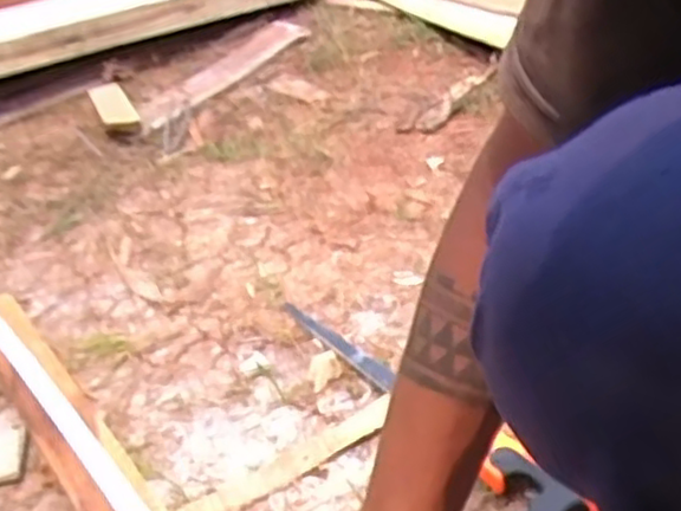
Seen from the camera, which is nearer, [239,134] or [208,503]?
[208,503]

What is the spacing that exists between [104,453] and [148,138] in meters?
0.854

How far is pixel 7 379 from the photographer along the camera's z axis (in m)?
0.915

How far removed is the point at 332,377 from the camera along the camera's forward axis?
90.2 cm

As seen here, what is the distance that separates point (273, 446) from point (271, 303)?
0.771ft

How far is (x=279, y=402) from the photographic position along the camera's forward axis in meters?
0.888

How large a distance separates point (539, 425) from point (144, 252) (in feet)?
3.273

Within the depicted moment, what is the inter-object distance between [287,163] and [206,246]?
251mm

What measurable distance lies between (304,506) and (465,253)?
44.4 centimetres

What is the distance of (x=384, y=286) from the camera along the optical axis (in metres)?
1.030

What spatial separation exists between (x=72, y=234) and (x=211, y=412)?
0.475m

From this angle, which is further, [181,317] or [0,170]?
[0,170]

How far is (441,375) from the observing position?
41.6 cm

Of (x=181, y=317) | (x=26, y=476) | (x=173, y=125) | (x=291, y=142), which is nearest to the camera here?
(x=26, y=476)

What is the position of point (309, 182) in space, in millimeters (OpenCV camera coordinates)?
(-50, -116, 1275)

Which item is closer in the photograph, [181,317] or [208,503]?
[208,503]

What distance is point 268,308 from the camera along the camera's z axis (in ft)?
3.336

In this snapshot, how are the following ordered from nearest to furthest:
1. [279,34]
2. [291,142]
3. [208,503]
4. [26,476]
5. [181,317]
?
[208,503]
[26,476]
[181,317]
[291,142]
[279,34]

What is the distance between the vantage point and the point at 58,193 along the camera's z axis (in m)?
1.332

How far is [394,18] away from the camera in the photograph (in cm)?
171.2

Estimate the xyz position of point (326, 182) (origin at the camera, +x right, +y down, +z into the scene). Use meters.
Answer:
(-0.021, -0.116, 1.268)

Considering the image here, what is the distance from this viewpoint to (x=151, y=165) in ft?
4.495

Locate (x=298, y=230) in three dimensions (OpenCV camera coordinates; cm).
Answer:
(-6.1, -3.7, 115.5)
